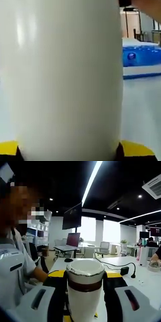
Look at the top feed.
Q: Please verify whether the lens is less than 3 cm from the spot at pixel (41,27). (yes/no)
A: no
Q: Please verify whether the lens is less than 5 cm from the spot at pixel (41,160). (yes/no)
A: no
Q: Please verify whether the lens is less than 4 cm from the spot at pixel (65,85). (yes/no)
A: no
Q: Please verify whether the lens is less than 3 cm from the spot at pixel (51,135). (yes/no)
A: no
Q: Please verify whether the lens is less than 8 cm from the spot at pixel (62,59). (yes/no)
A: yes
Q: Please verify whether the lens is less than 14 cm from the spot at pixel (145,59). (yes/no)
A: no
